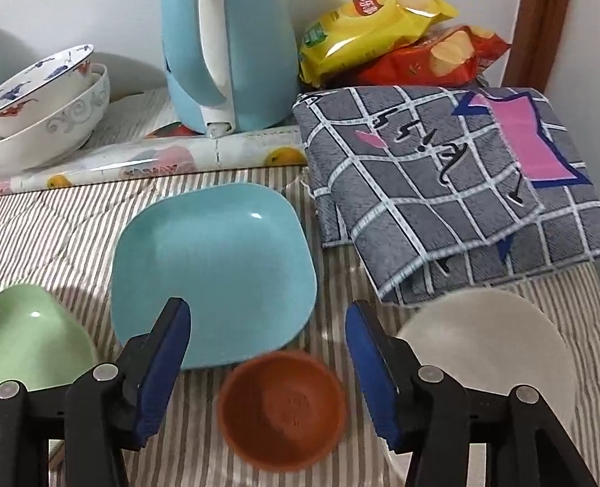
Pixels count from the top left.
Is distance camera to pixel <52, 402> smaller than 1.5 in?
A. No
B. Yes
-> A
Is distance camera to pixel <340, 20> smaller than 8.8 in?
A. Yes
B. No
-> B
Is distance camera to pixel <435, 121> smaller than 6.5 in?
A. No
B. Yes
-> A
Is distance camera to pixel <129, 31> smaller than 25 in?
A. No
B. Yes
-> B
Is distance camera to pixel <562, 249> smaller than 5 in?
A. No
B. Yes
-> A
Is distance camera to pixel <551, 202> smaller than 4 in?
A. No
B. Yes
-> A
